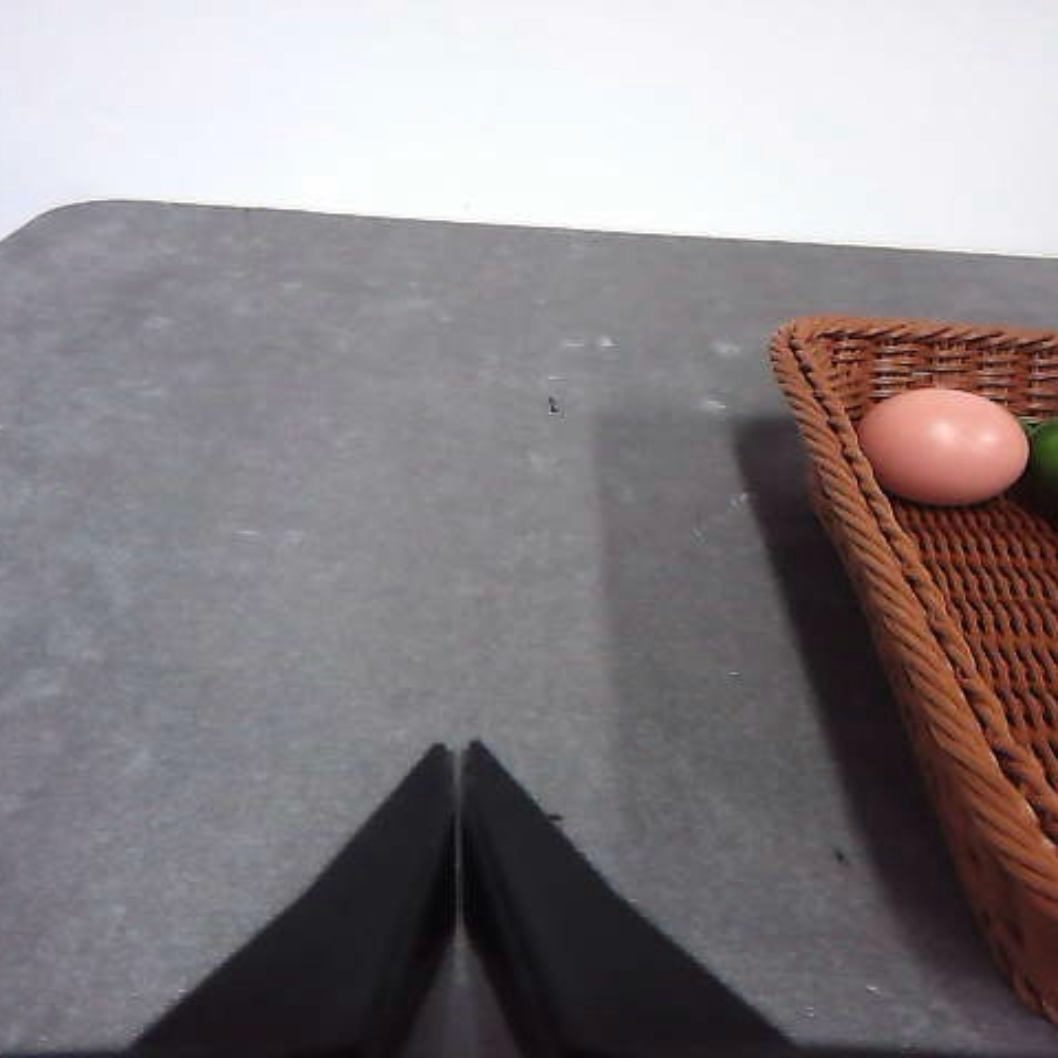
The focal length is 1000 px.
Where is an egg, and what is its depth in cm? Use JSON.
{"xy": [940, 446], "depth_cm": 36.7}
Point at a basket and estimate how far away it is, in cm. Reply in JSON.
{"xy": [1008, 633], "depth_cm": 32.1}
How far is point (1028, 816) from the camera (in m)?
0.190
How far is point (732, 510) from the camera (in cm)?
39.9
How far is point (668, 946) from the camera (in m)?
0.079
